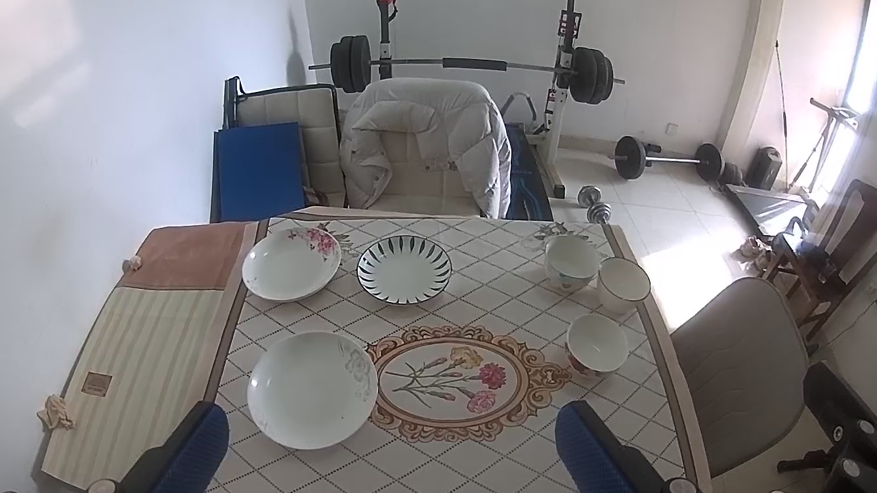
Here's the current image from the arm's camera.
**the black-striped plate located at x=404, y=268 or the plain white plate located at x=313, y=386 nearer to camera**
plain white plate

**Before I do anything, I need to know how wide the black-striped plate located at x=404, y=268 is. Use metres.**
0.185

